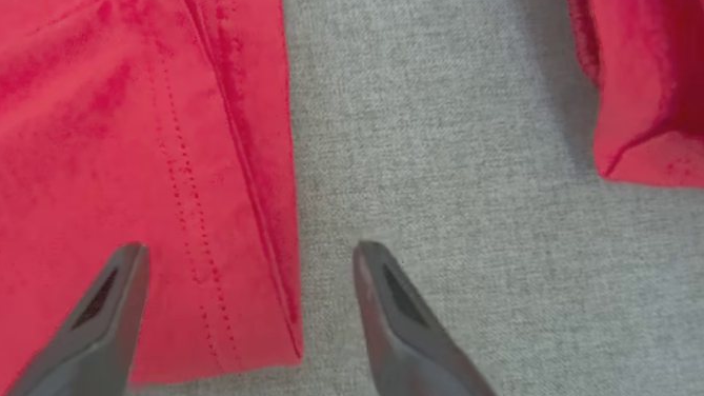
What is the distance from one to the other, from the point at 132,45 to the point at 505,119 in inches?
3.80

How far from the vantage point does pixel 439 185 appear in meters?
0.13

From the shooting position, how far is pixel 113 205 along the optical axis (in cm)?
11.6

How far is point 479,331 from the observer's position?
0.13 meters

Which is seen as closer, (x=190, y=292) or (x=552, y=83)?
(x=190, y=292)

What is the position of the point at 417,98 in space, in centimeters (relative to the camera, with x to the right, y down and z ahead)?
(1.6, -2.5, 13.7)

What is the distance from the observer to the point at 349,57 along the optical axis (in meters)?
0.14

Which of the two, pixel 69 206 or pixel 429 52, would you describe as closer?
pixel 69 206

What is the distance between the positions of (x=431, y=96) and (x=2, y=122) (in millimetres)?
109

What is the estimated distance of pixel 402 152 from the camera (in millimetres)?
134

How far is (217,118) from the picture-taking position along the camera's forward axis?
0.12 meters

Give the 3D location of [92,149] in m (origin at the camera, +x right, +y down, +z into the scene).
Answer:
(-0.063, -0.012, 0.117)

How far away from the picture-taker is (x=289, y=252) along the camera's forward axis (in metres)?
0.12

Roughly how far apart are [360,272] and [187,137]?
0.05 metres

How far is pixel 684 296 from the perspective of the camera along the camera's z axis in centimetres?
13.8

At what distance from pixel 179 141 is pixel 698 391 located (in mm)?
139

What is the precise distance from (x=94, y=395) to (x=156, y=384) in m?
0.05

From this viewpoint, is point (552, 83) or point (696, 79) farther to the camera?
point (552, 83)

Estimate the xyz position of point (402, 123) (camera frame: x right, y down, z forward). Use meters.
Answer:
(0.013, -0.019, 0.135)

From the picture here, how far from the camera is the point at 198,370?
117mm

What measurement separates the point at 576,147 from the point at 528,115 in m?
0.01
